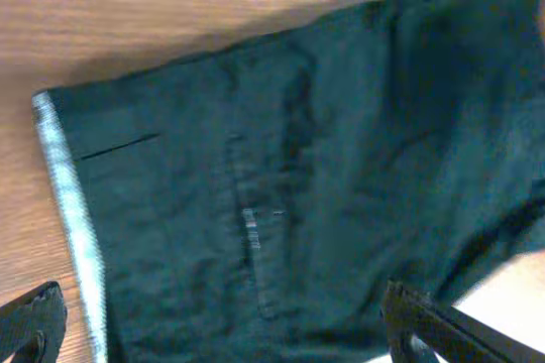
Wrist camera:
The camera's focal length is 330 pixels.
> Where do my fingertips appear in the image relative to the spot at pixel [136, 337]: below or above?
above
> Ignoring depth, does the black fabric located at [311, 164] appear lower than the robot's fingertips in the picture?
no
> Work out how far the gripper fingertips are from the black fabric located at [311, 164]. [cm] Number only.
19.7
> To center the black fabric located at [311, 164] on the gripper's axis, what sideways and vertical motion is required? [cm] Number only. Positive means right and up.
[7.1, -3.5]
